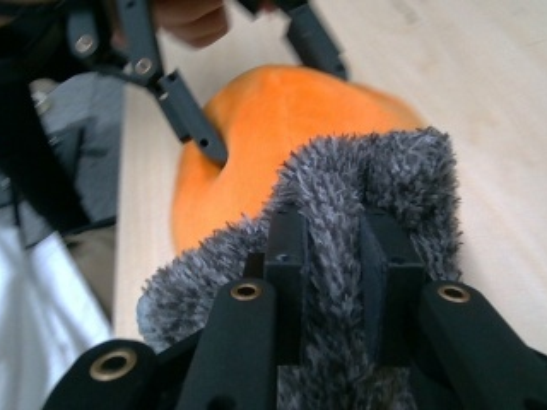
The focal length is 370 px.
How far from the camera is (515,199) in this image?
20.4 centimetres

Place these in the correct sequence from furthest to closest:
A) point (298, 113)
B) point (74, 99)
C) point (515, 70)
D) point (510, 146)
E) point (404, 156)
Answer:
point (74, 99) → point (515, 70) → point (510, 146) → point (298, 113) → point (404, 156)

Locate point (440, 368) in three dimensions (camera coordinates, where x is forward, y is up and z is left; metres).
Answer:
(0.061, -0.028, -0.028)

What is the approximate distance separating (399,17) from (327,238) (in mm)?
311

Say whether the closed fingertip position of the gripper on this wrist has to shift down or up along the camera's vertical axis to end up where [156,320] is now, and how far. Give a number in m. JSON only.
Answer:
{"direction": "down", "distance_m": 0.021}

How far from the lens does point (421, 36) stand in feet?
0.999

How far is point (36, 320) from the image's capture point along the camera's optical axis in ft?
0.896

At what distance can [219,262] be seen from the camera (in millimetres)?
96

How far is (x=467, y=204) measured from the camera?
20.8 cm

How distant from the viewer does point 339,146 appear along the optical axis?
9.8 centimetres

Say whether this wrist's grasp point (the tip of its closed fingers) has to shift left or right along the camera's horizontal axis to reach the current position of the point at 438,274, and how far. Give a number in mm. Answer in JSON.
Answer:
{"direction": "right", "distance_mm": 30}

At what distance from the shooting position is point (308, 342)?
8.4 centimetres

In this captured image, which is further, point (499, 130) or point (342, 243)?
point (499, 130)

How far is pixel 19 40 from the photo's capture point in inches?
12.13

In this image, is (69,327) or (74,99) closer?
(69,327)

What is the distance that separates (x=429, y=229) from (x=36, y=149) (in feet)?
1.483

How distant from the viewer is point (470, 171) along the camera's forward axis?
0.722 ft

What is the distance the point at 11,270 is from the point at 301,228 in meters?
0.288

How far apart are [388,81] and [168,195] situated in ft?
0.604

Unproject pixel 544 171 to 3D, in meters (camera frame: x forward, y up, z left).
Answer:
(0.211, 0.020, -0.160)

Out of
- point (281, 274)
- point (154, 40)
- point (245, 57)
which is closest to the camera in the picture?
point (281, 274)

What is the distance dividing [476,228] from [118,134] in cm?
138.0

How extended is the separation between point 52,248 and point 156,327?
291 mm

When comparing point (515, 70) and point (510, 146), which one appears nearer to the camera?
point (510, 146)

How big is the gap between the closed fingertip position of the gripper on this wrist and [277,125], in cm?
3.6

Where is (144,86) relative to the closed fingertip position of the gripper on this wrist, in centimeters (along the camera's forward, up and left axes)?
(3.1, 5.4, 6.3)

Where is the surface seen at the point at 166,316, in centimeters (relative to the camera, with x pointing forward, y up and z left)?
(9.5, -2.8, 2.7)
